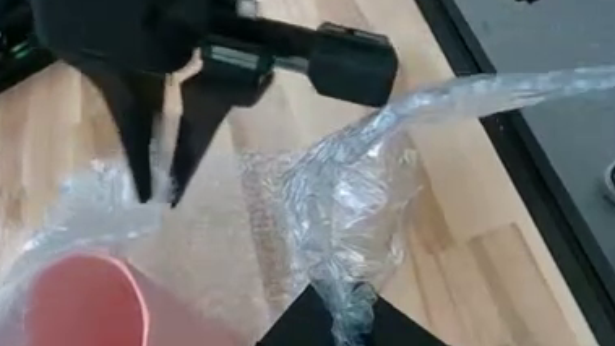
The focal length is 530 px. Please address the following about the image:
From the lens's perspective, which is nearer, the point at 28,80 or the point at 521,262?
the point at 521,262

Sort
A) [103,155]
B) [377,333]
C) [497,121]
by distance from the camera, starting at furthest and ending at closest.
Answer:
1. [103,155]
2. [497,121]
3. [377,333]

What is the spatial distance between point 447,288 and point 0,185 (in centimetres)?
36.3

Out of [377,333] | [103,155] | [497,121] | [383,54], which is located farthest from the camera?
[103,155]

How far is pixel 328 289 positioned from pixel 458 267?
173mm

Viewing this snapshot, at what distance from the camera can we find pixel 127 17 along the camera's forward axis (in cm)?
15.8

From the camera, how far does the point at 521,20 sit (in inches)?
45.23

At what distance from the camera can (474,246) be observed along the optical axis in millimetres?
257

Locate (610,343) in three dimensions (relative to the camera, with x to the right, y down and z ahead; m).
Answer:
(0.125, 0.070, 0.214)

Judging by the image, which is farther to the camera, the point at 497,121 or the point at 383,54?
the point at 497,121

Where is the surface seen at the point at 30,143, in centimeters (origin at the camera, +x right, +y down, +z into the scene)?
(-23.1, -2.4, 43.1)

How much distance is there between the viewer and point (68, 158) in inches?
15.91

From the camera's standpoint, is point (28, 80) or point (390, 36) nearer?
point (390, 36)

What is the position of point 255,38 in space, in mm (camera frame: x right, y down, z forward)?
(-21, -54, 216)

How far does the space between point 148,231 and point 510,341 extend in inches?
8.85

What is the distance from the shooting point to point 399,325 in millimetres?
82

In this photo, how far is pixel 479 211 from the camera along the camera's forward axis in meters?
0.265

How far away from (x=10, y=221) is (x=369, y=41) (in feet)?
1.076

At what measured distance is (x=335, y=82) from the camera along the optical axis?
20.8 cm

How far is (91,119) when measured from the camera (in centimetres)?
41.6

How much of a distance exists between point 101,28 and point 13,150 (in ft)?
1.087

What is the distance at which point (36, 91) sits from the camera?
46.2 cm

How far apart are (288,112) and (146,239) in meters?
0.123
